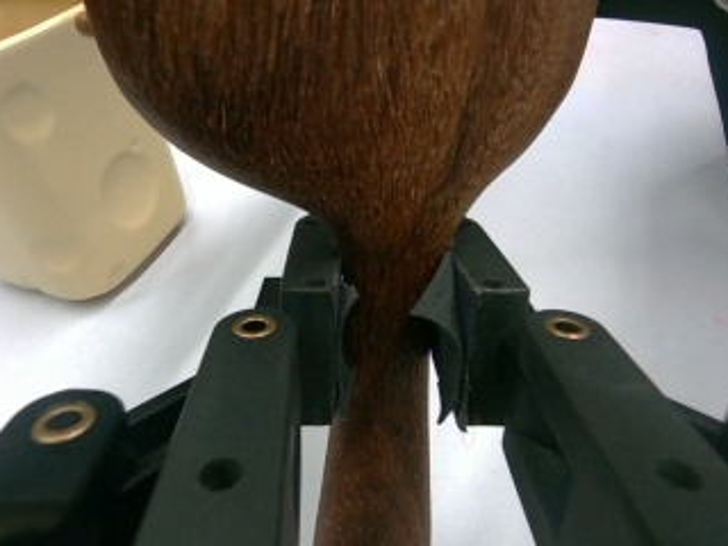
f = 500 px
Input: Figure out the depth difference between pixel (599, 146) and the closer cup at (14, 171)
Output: 5.1 in
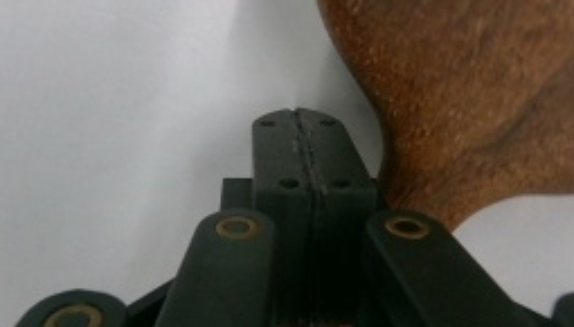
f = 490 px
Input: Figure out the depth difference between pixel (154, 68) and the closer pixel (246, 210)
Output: 1.1 in
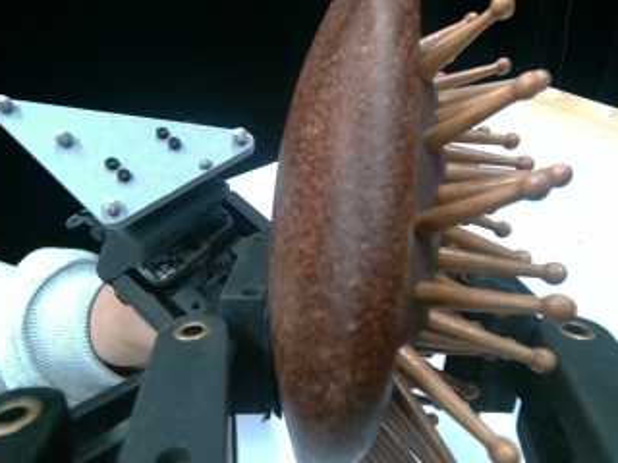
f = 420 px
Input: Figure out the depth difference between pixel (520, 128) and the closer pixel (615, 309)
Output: 7.8 in
